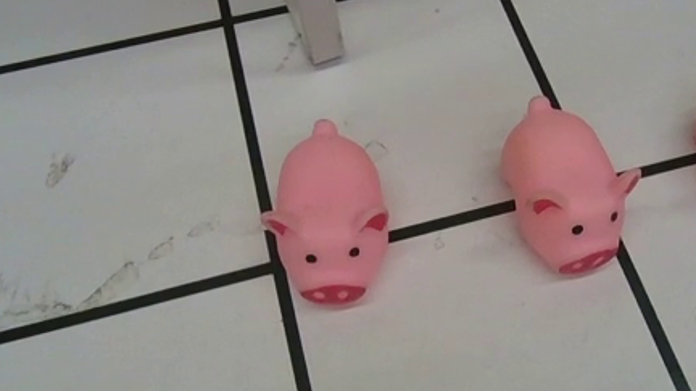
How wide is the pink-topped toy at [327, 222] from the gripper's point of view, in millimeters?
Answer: Around 32 mm, I'd say.
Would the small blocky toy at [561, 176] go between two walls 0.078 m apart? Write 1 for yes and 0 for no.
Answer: 1
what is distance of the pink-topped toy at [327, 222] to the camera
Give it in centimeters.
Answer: 16.7 cm.
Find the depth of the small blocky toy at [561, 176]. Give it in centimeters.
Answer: It's 17.3 cm away.
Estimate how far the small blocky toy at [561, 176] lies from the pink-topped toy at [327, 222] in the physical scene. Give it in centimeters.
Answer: About 6.4 cm, straight-line.
